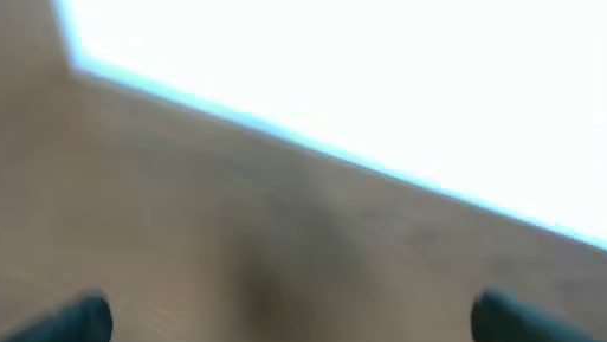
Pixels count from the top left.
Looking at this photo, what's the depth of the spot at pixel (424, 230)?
22.1 in.
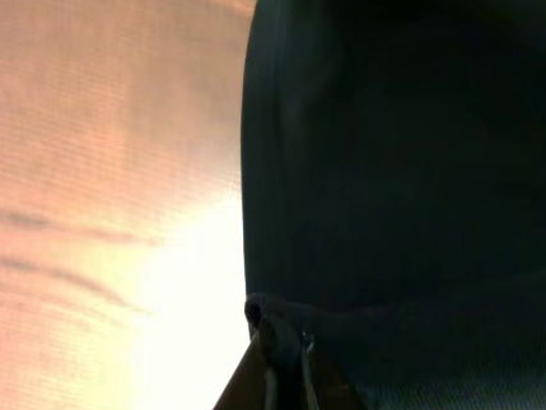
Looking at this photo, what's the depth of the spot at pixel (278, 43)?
11.6 in.
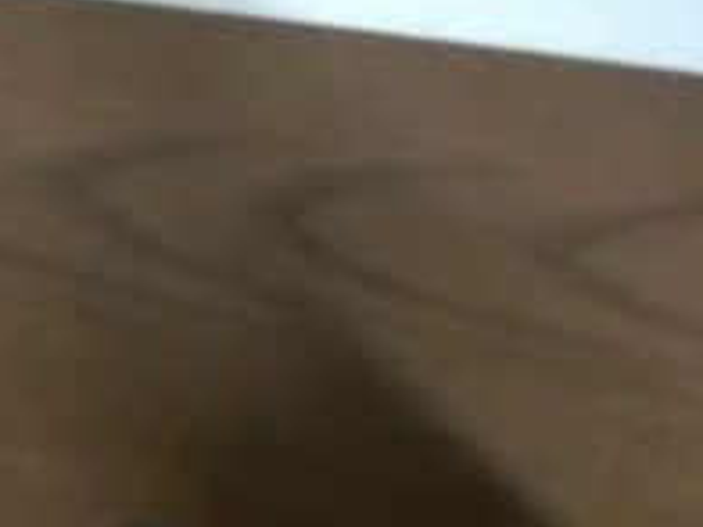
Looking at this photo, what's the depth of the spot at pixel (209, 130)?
19.2 in.
